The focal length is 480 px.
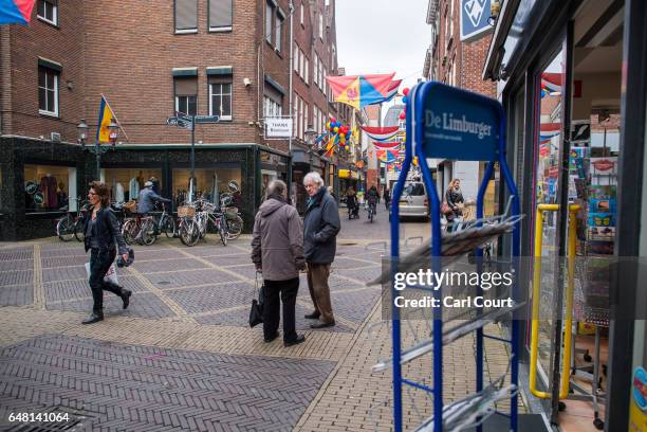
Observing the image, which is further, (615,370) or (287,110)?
(287,110)

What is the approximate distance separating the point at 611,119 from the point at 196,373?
4461 mm

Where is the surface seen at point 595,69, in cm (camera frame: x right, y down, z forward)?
(273, -147, 481)

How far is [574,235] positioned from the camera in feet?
10.1

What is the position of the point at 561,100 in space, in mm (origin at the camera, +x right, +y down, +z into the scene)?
(1660, -806, 3338)

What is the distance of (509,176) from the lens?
2.65 m

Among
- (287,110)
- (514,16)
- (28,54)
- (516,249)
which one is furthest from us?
(287,110)

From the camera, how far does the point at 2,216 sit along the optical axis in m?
14.2

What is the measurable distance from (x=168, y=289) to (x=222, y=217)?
6.48 metres

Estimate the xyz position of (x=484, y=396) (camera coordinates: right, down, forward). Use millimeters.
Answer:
(853, 953, 2535)

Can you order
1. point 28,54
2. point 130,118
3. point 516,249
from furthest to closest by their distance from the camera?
point 130,118
point 28,54
point 516,249

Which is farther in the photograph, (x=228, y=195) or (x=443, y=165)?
(x=443, y=165)

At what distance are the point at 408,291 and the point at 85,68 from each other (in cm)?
1889

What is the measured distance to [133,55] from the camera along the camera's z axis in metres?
17.8

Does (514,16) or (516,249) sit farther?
(514,16)

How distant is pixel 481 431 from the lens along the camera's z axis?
9.32ft

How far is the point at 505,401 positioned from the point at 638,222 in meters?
2.43

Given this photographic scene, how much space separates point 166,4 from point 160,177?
20.7 feet

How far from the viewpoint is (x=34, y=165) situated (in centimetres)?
1522

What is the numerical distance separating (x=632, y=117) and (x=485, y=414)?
165 centimetres

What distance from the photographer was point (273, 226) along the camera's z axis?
5.21 m

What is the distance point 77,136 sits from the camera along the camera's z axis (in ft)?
56.8

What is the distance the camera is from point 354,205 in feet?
84.8
